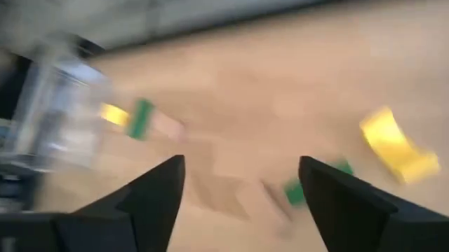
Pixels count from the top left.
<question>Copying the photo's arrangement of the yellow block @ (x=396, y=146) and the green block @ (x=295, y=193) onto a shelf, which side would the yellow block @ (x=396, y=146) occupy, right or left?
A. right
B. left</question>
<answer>A</answer>
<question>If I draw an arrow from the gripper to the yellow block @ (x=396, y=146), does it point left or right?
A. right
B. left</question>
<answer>A</answer>
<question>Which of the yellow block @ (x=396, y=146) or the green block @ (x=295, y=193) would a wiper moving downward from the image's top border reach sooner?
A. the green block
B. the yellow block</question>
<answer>B</answer>
